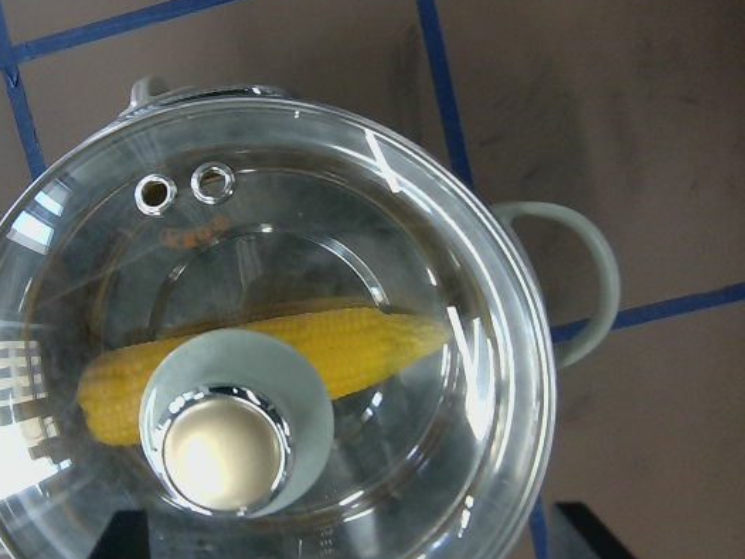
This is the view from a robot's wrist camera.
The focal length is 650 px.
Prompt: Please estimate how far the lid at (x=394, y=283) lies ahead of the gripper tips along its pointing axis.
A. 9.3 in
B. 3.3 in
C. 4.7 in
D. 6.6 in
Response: D. 6.6 in

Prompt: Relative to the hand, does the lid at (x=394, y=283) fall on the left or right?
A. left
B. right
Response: B. right

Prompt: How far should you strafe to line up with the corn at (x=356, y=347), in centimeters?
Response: Right by 1.6 cm

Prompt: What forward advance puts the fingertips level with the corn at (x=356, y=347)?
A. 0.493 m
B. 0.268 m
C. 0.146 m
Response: C. 0.146 m

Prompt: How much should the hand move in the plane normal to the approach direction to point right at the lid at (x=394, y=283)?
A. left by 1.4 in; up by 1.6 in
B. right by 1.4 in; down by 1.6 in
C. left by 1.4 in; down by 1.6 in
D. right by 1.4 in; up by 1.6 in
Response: D. right by 1.4 in; up by 1.6 in

